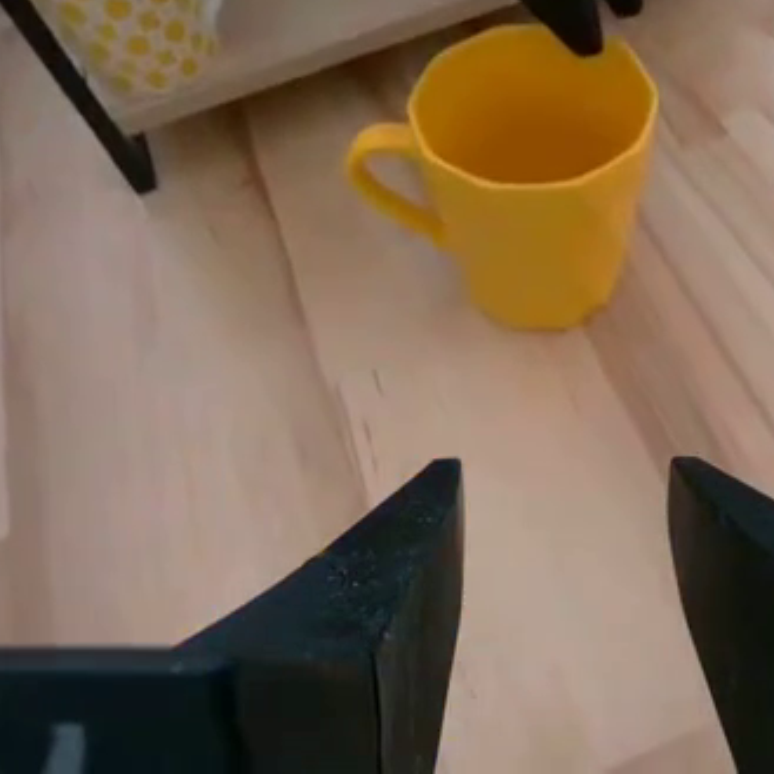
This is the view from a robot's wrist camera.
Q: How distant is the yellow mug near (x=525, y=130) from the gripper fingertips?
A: Around 24 cm to the yellow mug near (x=525, y=130).
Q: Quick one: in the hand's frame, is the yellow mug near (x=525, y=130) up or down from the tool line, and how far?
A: The gripper should go 3 cm up.
